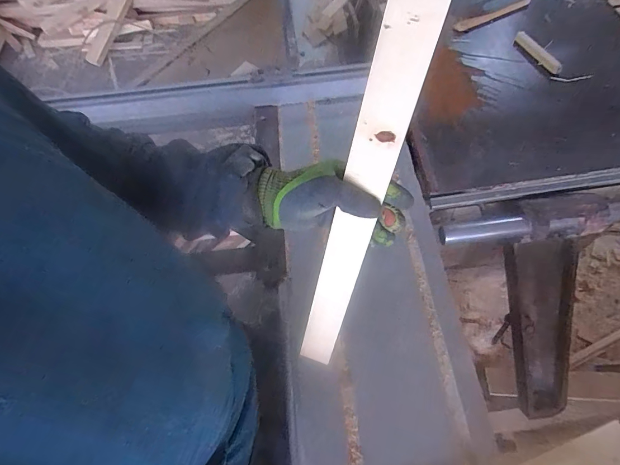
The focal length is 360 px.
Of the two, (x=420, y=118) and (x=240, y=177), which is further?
(x=420, y=118)

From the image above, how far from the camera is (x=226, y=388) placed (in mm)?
440

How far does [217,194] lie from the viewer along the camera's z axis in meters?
0.41

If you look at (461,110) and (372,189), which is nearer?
(372,189)

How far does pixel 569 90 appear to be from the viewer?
93.8 cm

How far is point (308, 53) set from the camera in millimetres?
1331

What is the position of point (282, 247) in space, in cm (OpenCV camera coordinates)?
(-5.7, 3.1, 75.1)

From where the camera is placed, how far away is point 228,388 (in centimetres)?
44.5

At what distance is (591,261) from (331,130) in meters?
1.61

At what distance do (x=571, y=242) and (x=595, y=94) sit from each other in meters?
0.41

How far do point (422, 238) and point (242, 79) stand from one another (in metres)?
0.64

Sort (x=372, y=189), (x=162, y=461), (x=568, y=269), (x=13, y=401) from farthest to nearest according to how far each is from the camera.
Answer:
(x=568, y=269)
(x=372, y=189)
(x=162, y=461)
(x=13, y=401)

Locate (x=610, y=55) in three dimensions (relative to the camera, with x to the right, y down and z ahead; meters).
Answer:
(0.923, -0.545, 1.087)

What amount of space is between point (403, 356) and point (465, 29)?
1.01 m

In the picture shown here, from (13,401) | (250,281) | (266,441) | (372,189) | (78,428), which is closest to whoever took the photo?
(13,401)

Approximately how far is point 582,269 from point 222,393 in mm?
1919

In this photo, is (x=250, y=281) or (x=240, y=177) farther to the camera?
(x=250, y=281)

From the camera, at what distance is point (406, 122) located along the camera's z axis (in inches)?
13.79

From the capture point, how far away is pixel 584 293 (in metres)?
1.65

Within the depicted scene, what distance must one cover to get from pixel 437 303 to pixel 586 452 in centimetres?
30.4

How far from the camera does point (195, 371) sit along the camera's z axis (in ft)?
1.14

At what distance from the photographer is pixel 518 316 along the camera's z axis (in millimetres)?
931

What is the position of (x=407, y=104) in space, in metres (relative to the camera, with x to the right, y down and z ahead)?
(0.091, -0.121, 0.339)
